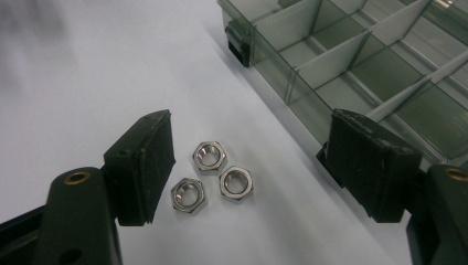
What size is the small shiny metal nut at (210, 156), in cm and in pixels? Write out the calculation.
Real span ~ 2.3 cm
Opposite edges: (192, 156), (225, 156)
Span in pixels = 225 - 192 = 33 px
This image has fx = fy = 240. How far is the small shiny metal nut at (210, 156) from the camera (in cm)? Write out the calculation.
Depth = focal length * real span / span in pixels = 240 * 2.3 / 33 = 16.7 cm
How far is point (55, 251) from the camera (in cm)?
4.8
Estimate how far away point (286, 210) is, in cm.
15.4
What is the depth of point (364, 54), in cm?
17.6
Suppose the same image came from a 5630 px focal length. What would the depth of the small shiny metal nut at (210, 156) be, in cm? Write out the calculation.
Depth = focal length * real span / span in pixels = 5630 * 2.3 / 33 = 392.4 cm
